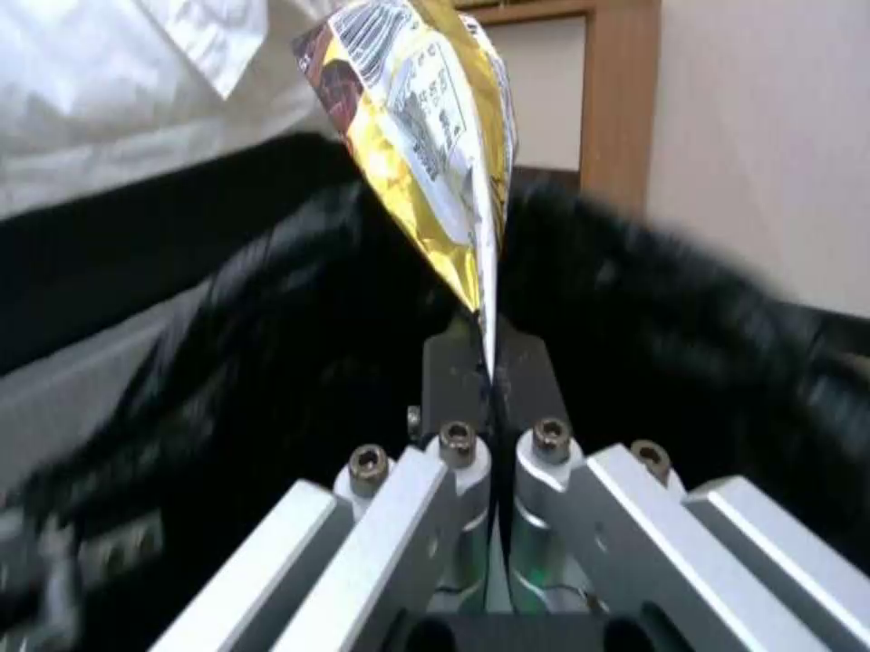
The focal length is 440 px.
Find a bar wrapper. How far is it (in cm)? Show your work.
Location: (406, 75)
Endpoints: (387, 208), (515, 131)
Size in pixels = sqrt((515 - 387)^2 + (208 - 131)^2) = 149 px
True size: about 4.5 cm
Depth = focal length * true size / size in pixels = 440 * 4.5 / 149 = 13.3 cm
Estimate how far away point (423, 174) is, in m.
0.134
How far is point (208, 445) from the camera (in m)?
0.174
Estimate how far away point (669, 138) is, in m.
0.812
